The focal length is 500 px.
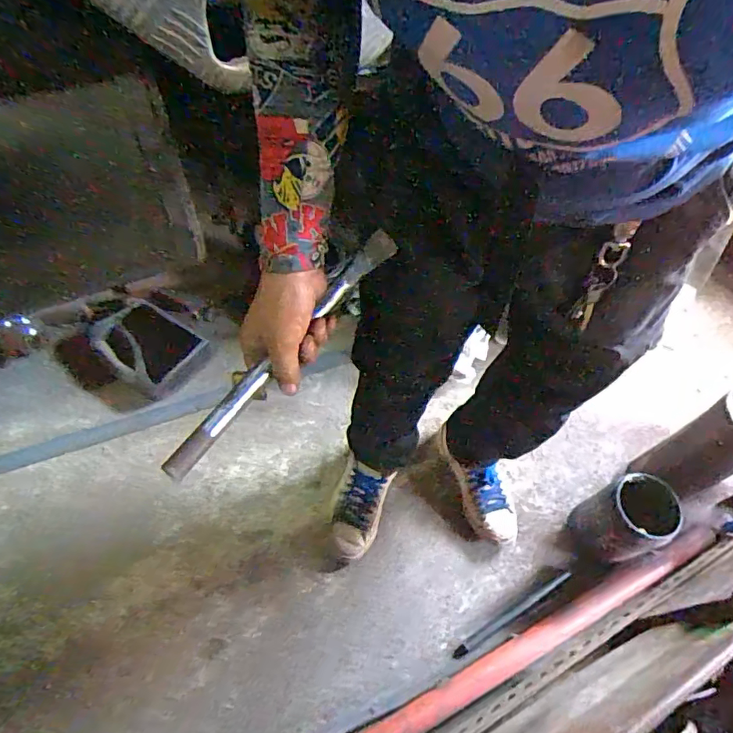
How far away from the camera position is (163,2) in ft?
1.59

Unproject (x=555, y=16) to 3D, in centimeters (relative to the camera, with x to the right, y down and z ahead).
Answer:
(7.6, -14.0, 20.7)

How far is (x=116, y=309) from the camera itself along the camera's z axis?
115.7cm

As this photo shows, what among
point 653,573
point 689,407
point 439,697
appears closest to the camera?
point 439,697

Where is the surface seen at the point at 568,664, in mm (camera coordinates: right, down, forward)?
(195, 288, 465)

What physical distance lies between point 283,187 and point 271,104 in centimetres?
5.9

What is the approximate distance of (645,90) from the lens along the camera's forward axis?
22.5cm

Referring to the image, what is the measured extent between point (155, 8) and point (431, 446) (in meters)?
0.93

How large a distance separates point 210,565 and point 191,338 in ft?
1.82

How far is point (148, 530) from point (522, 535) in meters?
0.82

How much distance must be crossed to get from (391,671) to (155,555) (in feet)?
1.77

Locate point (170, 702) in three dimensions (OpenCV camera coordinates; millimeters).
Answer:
(-346, 595, 865)

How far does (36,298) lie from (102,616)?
0.66 metres

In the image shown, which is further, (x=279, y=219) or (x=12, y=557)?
(x=12, y=557)

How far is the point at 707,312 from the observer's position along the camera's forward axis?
4.971 ft

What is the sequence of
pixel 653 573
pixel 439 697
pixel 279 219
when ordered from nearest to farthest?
pixel 279 219 → pixel 439 697 → pixel 653 573

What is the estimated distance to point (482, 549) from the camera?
1.04 meters

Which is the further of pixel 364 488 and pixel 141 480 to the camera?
pixel 141 480

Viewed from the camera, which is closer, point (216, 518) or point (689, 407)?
point (216, 518)

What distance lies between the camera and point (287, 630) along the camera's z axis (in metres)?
0.97

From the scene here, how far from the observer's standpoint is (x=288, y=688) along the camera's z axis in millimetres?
914

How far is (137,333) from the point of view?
1.20m

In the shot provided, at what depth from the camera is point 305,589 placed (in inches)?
40.38
